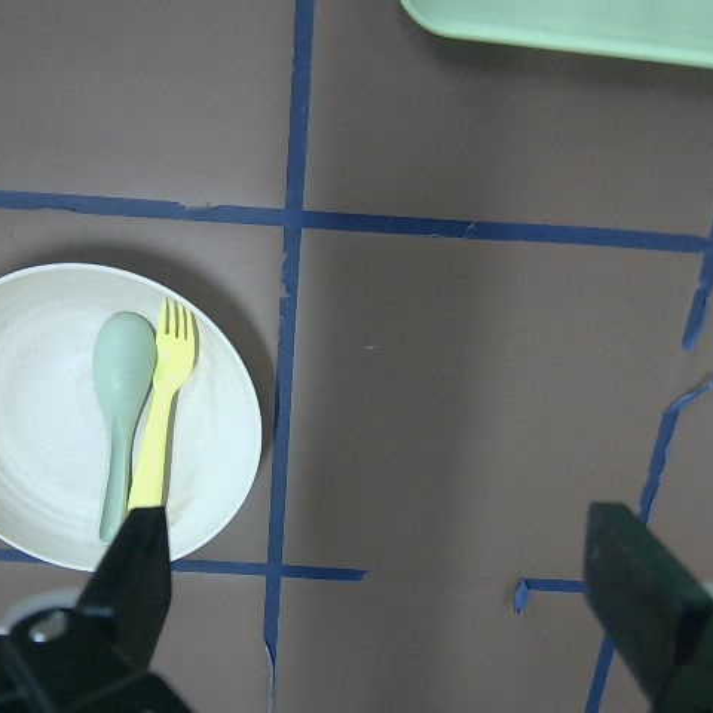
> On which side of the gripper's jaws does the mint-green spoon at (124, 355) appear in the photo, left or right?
left
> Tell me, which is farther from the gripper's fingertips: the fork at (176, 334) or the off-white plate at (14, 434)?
off-white plate
